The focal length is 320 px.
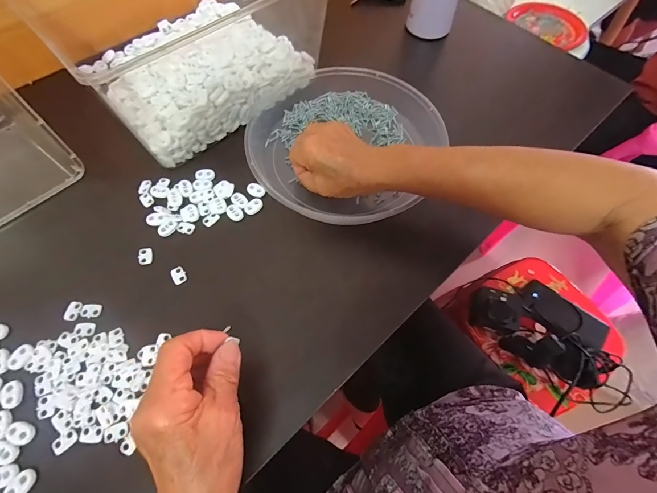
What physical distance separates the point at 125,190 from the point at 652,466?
0.495 meters

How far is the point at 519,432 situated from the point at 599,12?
43.67 inches

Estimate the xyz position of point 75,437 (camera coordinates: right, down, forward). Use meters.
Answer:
(-0.214, 0.161, 0.274)

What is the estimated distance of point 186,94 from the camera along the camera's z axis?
36.9 centimetres

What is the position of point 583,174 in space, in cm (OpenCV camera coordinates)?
(19.9, -5.6, 25.3)

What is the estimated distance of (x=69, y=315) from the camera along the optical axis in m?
0.316

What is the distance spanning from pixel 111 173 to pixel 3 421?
0.261 m

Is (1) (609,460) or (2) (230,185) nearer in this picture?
(1) (609,460)

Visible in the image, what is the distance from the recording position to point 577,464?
0.196 m

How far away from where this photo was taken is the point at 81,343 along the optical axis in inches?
12.01

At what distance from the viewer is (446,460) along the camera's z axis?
0.979 ft

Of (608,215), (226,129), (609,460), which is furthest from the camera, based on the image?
(226,129)

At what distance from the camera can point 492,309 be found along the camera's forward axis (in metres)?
0.593

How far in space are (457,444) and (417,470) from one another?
0.046 meters

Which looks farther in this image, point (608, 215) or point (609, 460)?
point (608, 215)

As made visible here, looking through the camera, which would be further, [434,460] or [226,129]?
[226,129]

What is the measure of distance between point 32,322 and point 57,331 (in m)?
0.035

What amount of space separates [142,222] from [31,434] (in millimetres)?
210

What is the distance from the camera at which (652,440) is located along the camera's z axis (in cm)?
17.3

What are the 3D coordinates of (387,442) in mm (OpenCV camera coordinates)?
(69, 228, 379)

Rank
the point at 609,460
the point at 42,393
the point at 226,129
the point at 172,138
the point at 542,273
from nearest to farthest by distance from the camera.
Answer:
the point at 609,460
the point at 42,393
the point at 172,138
the point at 226,129
the point at 542,273

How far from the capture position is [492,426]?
0.328 m

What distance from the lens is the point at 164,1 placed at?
519 mm
